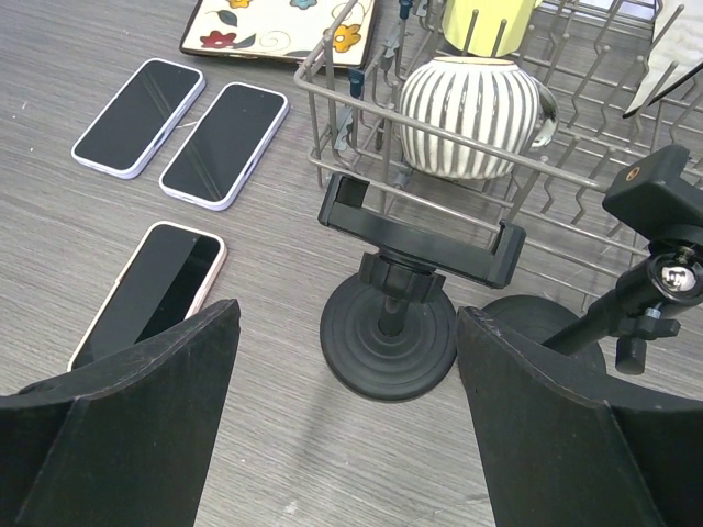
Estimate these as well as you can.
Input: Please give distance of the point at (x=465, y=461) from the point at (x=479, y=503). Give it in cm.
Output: 2.8 cm.
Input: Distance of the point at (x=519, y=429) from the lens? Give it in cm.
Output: 9.3 cm.
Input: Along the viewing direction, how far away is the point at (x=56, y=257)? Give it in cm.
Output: 38.4 cm.
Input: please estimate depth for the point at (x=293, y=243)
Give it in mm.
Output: 388 mm.
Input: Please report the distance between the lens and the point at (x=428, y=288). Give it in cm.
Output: 16.5 cm.
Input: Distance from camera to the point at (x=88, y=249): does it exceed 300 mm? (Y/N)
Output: Y.
